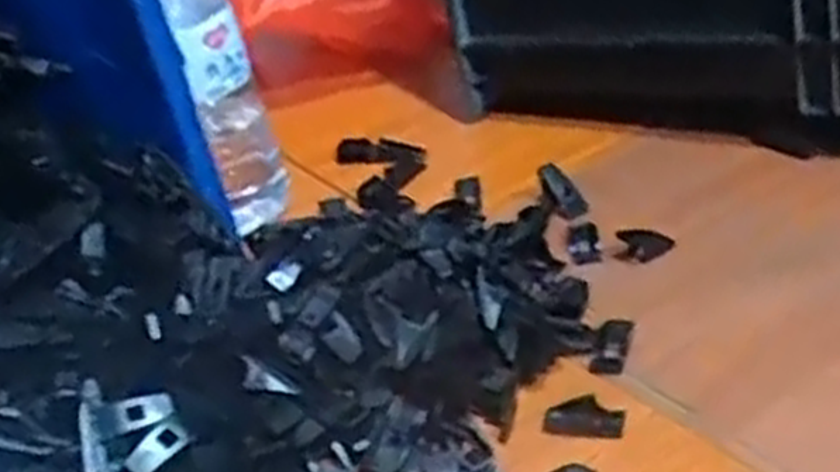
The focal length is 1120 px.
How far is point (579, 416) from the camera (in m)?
0.58
